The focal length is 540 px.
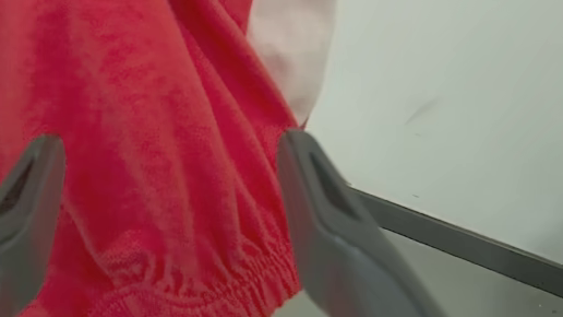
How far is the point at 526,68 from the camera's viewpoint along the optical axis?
515 mm

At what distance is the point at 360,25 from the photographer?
1.819ft

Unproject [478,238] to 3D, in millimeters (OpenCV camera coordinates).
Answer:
(204, 84, 647)

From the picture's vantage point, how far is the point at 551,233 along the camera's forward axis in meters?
0.601

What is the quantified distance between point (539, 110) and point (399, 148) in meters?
0.135

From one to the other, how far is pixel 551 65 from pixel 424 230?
23.9 centimetres

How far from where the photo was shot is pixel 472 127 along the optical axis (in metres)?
0.570

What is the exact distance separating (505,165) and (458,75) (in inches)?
3.99

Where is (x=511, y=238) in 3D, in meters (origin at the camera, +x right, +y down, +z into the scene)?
(0.229, 0.081, 0.629)

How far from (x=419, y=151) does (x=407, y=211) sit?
0.084m

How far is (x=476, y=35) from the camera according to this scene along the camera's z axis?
0.517m

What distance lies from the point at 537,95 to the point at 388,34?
0.133 meters

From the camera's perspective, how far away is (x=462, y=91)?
1.814ft

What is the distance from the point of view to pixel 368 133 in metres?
0.629

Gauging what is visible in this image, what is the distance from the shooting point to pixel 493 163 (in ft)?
1.919

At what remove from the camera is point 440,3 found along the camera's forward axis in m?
0.513

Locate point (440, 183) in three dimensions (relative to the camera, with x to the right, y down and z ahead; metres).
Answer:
(0.162, 0.024, 0.626)
